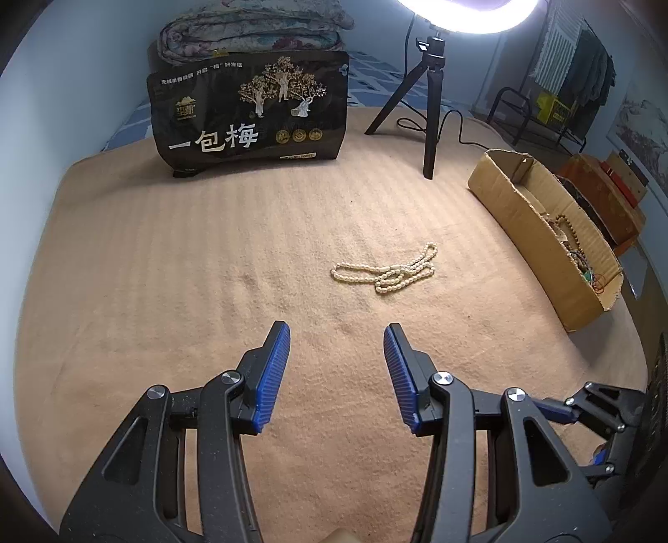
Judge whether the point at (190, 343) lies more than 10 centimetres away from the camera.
yes

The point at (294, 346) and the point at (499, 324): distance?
The direct distance between the point at (294, 346) and the point at (499, 324) works out to 18.9 centimetres.

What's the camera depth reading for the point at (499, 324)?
From where the picture was taken, the point at (499, 324) is about 20.5 centimetres away.

